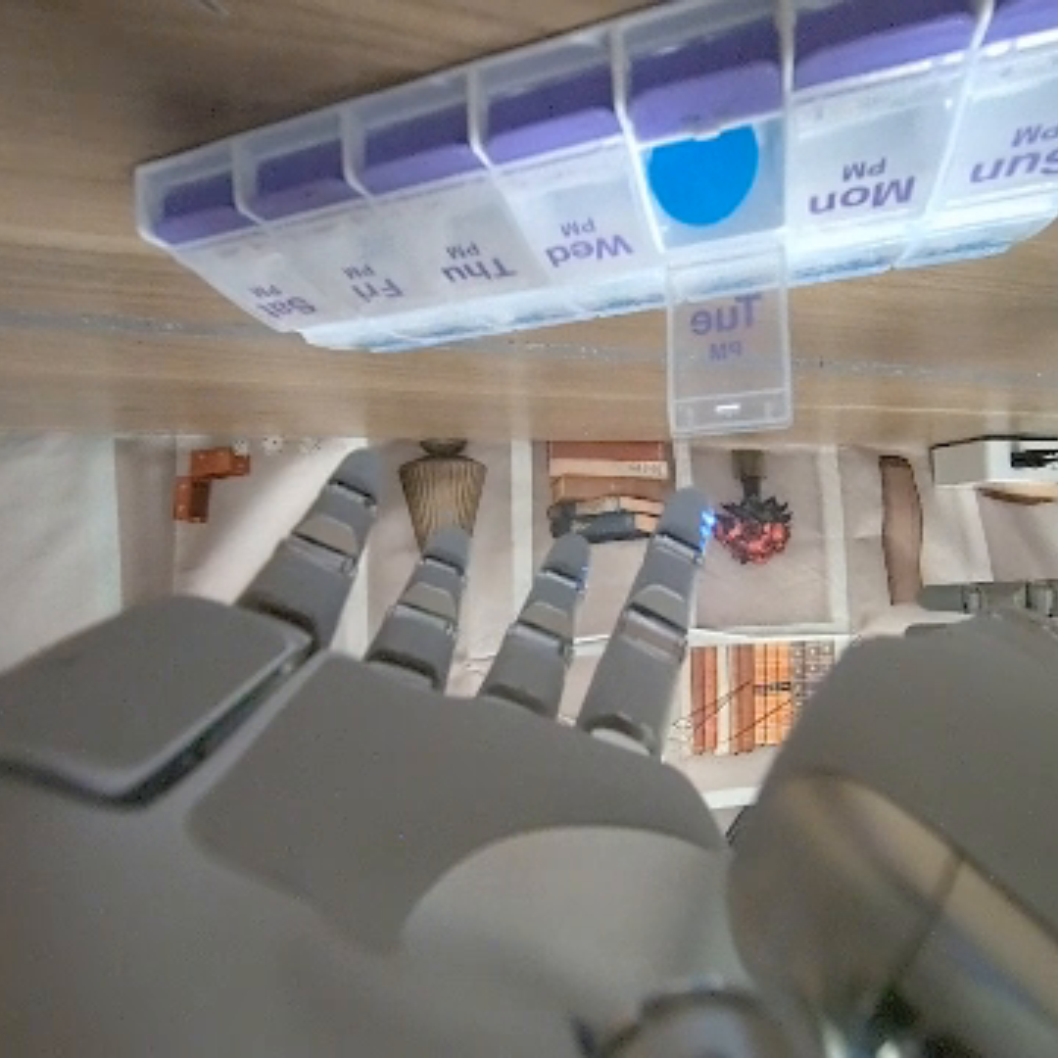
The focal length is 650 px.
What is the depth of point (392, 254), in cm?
17.1
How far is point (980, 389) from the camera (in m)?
0.474
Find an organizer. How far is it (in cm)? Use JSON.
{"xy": [718, 151], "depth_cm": 13.9}
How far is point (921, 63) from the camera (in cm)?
11.9
